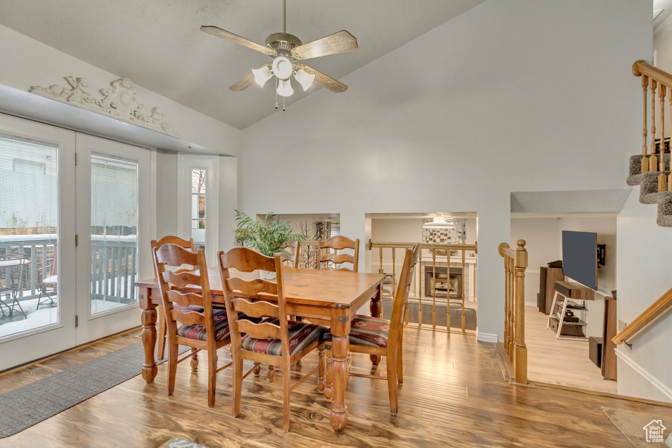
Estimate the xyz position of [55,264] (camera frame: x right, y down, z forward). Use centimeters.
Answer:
(-255, 36, 281)

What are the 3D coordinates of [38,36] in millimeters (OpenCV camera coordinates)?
(-2148, -1355, 2238)

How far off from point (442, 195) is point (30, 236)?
389cm

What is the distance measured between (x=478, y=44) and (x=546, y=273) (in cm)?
494

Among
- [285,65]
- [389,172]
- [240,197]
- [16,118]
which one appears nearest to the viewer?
[285,65]

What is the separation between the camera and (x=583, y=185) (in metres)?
2.97

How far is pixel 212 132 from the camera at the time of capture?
3.93m

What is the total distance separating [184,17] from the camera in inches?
97.7

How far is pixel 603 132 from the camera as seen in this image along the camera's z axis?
9.59ft

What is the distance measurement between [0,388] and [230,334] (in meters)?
1.89

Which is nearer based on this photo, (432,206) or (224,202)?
(432,206)

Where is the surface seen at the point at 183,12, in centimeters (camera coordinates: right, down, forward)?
(-120, -167, 244)

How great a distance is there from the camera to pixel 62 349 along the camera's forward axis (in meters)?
2.86

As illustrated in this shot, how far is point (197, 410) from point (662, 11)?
677cm

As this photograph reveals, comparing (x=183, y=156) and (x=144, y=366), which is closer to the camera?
(x=144, y=366)

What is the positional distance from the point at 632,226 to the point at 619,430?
219cm

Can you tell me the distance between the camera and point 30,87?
86.2 inches

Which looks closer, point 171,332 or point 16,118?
point 171,332

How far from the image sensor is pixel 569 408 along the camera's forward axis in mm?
1889

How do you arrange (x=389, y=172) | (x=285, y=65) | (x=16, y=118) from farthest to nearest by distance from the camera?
1. (x=389, y=172)
2. (x=16, y=118)
3. (x=285, y=65)

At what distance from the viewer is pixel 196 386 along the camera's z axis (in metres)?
2.21

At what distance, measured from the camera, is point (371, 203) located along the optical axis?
375 cm

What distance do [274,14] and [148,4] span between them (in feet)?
3.13
